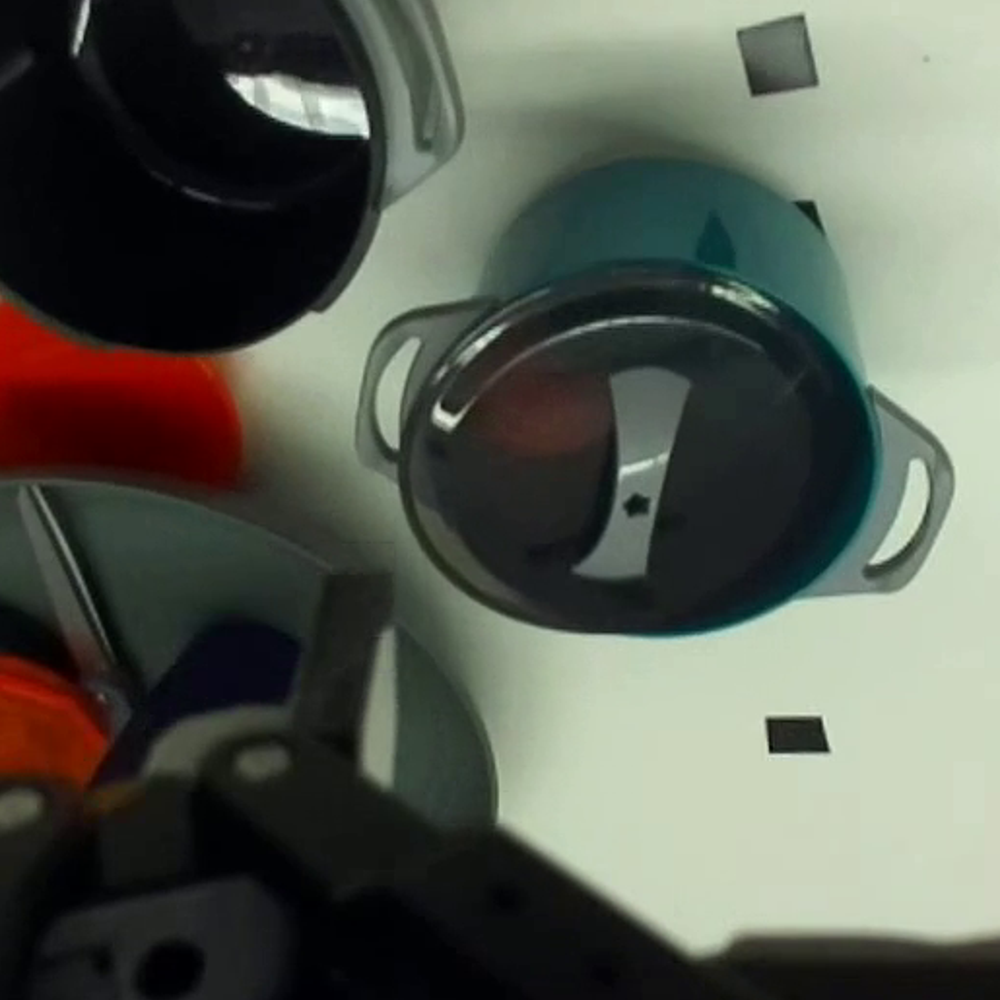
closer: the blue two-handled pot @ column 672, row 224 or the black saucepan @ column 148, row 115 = The blue two-handled pot.
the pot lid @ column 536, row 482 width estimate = 11.7 centimeters.
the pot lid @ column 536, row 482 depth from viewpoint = 35.5 centimeters.
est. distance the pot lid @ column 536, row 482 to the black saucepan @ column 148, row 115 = 15.2 centimeters.
